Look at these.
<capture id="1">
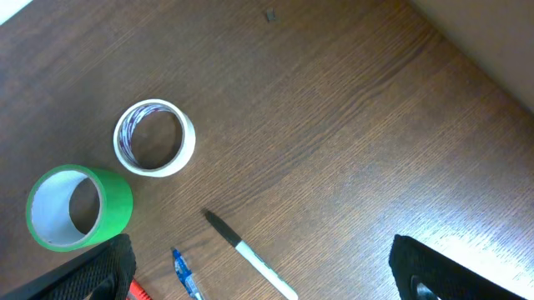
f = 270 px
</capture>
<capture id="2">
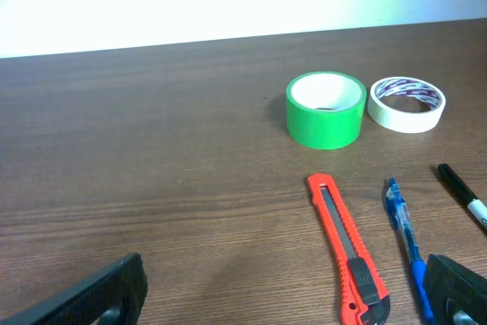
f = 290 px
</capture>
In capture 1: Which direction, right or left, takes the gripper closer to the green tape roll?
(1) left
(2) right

1

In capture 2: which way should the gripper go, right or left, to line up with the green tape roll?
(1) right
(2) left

1

